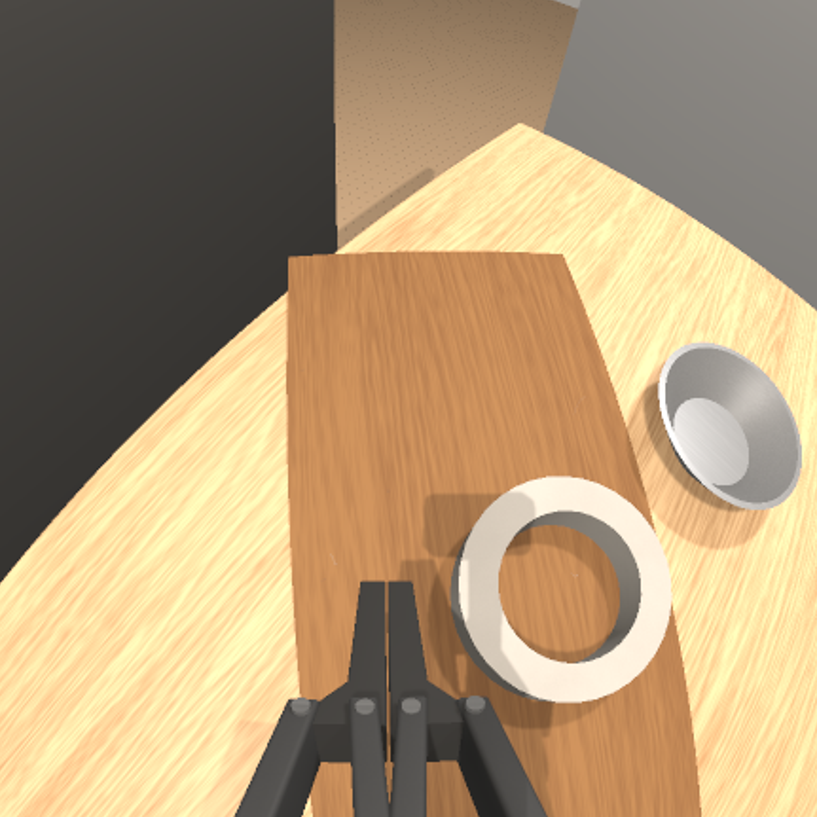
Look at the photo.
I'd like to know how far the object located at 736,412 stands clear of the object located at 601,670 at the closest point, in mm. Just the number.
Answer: 42
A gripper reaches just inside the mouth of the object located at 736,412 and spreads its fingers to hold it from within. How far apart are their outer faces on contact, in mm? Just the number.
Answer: 110
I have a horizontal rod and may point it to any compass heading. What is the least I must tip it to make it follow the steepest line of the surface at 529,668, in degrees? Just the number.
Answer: 0
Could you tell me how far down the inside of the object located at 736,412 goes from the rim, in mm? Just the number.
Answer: 28
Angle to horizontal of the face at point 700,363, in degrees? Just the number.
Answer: 52
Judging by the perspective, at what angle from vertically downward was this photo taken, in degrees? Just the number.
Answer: 30
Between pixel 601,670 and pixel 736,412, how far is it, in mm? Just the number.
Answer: 213
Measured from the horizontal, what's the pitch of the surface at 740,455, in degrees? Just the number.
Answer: 2
